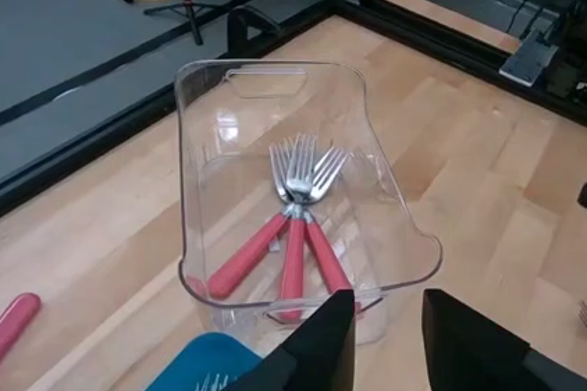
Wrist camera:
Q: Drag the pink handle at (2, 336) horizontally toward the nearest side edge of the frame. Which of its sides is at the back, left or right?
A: right
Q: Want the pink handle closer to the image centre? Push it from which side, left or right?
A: left
